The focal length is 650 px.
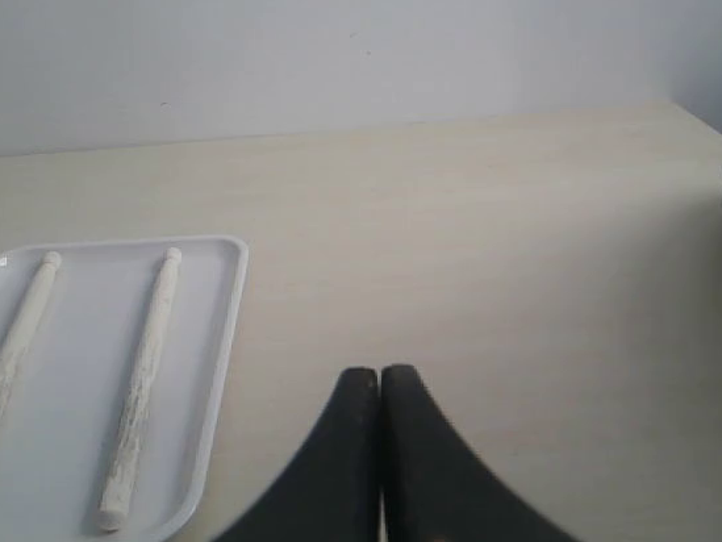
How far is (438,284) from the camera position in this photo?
0.450 metres

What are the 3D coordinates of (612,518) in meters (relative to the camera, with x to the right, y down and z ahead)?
(0.113, 0.111, 0.298)

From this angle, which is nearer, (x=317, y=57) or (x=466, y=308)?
(x=466, y=308)

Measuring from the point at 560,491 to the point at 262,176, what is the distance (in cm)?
39.5

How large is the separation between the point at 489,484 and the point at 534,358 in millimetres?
319

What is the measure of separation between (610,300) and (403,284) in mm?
137

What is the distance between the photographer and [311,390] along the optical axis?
0.373 m

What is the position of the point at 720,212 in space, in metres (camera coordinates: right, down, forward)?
(0.283, -0.046, 0.511)

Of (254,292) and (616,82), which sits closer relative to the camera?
(254,292)

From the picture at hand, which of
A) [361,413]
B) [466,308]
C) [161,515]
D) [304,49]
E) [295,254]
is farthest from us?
[304,49]

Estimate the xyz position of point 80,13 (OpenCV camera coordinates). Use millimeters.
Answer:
(-259, -238, 595)

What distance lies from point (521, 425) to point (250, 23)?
460 mm

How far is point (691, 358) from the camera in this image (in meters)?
0.378

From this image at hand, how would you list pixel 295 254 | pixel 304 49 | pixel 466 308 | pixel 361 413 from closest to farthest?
pixel 361 413
pixel 466 308
pixel 295 254
pixel 304 49

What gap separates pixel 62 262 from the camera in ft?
1.625

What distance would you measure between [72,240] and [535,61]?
47.7 centimetres

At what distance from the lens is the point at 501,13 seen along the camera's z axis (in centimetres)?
63.1

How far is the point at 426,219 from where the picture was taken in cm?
52.5

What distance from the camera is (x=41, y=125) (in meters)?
0.658

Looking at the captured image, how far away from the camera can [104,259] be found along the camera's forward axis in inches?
19.52

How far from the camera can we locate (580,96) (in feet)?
2.279

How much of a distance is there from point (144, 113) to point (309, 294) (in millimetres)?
332

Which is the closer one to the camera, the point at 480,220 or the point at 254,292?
the point at 254,292
